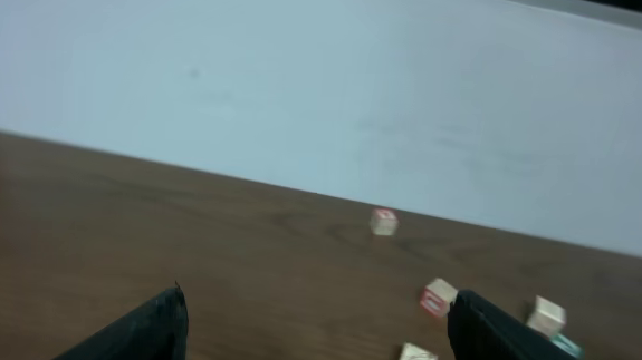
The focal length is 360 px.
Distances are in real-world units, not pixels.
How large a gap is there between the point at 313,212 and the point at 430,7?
0.34m

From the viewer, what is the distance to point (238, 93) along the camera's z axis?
0.56 m

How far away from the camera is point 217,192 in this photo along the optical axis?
575 mm

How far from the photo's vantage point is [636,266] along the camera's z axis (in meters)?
0.63

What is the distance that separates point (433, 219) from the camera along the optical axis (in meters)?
0.64

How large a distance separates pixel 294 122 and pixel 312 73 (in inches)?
3.23

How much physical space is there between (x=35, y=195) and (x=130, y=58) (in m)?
0.23

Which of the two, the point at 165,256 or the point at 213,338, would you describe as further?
the point at 165,256

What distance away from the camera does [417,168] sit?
1.973ft

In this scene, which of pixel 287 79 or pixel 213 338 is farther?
pixel 287 79

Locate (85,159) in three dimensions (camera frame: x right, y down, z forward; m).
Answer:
(-0.383, -0.033, 0.584)

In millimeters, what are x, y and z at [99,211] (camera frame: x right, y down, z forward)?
(-298, 42, 483)

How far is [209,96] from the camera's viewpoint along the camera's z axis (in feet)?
1.85

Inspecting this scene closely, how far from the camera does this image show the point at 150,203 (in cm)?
51.9

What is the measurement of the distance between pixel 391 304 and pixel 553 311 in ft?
0.66

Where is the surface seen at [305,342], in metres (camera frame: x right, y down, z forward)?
(-0.016, 0.168, 0.372)

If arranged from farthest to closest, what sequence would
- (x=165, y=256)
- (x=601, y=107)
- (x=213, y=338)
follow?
1. (x=601, y=107)
2. (x=165, y=256)
3. (x=213, y=338)

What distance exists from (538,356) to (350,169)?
0.55 m

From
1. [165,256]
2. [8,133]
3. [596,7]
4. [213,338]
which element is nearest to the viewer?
[213,338]

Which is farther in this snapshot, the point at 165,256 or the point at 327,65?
the point at 327,65

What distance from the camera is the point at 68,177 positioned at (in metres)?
0.53

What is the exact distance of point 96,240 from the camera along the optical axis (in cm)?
43.6

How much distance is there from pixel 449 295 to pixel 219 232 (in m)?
0.30
